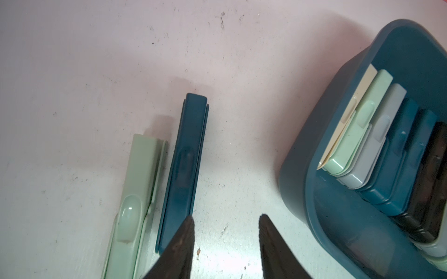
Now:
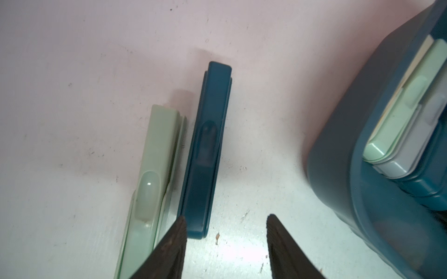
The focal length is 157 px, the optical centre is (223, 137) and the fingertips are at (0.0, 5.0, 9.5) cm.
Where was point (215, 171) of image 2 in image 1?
[193, 191]
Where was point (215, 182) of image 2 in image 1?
[193, 201]
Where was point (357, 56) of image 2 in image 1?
[320, 81]
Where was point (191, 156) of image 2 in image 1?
[170, 177]
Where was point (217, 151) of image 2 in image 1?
[195, 173]
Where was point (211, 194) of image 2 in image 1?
[189, 212]
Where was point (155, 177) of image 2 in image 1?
[136, 201]
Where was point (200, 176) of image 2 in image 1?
[179, 196]
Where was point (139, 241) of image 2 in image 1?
[120, 262]
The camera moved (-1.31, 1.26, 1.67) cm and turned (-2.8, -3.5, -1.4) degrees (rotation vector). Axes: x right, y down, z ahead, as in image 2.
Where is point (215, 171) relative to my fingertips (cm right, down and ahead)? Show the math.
Same point in image 1: (193, 191)
Lens distortion: small
Corrected for the turn = (193, 191) rotated by (2.8, 3.5, 1.4) degrees = (202, 181)
Disparity in x = 202 − 215 = -13 px
Pixels from centre = 202 − 223 = -21 px
Depth = (focal length × move right − pixels from centre × move ahead) / disparity = (157 × (-1.31) − (-21) × 1.67) / (-13) = (-205.67 − (-35.07)) / (-13) = -170.6 / (-13) = 13.1 cm
Right of the camera ≈ -0.7 cm
Down from the camera ≈ 2.7 cm
Offset = (right, down, depth) − fingertips = (-0.7, 2.7, 13.1) − (0.0, 5.0, 9.5) = (-0.7, -2.3, 3.6) cm
Would the fingertips close on that exact spot? no
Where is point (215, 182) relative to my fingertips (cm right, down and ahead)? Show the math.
Same point in image 1: (193, 201)
Lens distortion: small
Corrected for the turn = (193, 201) rotated by (2.8, 3.5, 1.4) degrees = (202, 191)
Disparity in x = 202 − 215 = -13 px
Pixels from centre = 202 − 223 = -21 px
Depth = (focal length × move right − pixels from centre × move ahead) / disparity = (157 × (-1.31) − (-21) × 1.67) / (-13) = (-205.67 − (-35.07)) / (-13) = -170.6 / (-13) = 13.1 cm
Right of the camera ≈ -0.7 cm
Down from the camera ≈ 3.6 cm
Offset = (right, down, depth) − fingertips = (-0.7, 3.6, 13.1) − (0.0, 5.0, 9.5) = (-0.7, -1.4, 3.6) cm
Would the fingertips close on that exact spot? no
